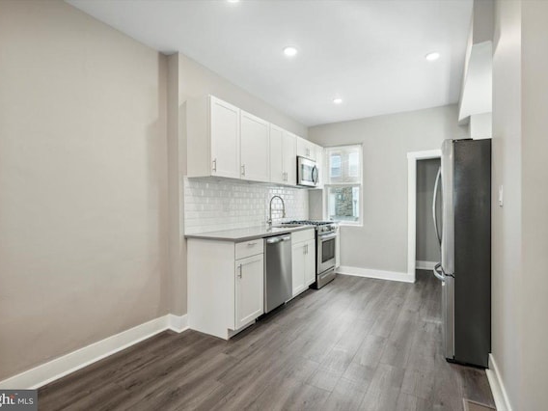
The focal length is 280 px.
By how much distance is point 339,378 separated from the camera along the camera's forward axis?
2.05 m

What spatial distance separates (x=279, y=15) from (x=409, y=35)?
1233 millimetres

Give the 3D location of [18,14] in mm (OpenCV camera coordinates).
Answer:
(-1747, -1305, 1958)

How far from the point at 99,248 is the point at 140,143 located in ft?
3.39

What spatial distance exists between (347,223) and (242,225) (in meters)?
2.32

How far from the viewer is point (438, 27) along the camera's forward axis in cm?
245

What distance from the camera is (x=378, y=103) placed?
4333 mm

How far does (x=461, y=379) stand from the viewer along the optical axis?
202 cm

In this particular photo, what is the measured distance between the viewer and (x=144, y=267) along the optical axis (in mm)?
2742

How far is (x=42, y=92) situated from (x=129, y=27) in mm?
957

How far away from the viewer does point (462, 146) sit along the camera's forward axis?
224 cm

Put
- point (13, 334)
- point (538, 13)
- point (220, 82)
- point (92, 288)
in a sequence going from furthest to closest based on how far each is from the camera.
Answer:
1. point (220, 82)
2. point (92, 288)
3. point (13, 334)
4. point (538, 13)

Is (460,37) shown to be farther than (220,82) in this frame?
No

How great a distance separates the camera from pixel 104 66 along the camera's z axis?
8.05 ft

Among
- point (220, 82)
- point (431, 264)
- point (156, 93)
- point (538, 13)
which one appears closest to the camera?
point (538, 13)

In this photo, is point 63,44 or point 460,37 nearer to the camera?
point 63,44

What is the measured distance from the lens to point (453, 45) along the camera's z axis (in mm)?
2725

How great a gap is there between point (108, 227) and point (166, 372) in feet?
4.22

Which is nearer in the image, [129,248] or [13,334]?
[13,334]

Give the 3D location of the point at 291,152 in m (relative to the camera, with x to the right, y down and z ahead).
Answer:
(0.28, -0.80, 4.27)

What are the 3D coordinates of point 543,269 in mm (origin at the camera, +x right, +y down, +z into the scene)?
(1284, 306, 1304)

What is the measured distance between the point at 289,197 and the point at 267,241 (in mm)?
2009

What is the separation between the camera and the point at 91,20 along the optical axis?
2.36 meters
